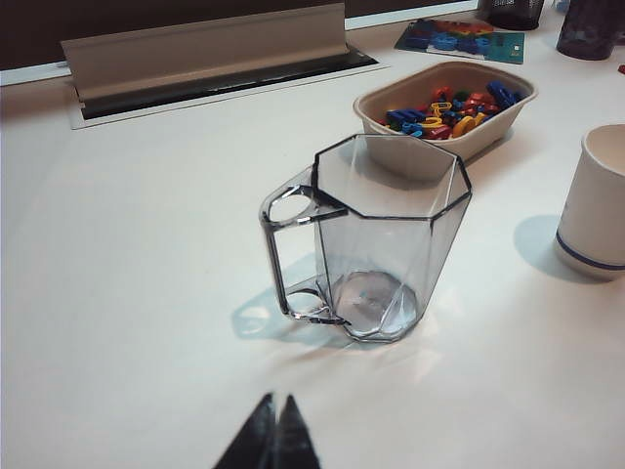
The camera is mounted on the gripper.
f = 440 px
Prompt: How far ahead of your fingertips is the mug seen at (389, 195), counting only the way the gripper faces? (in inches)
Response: Roughly 7.1 in

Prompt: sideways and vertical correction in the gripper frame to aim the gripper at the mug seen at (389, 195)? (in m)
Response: Right 0.048 m, then down 0.028 m

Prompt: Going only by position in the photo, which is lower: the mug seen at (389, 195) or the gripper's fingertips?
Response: The gripper's fingertips

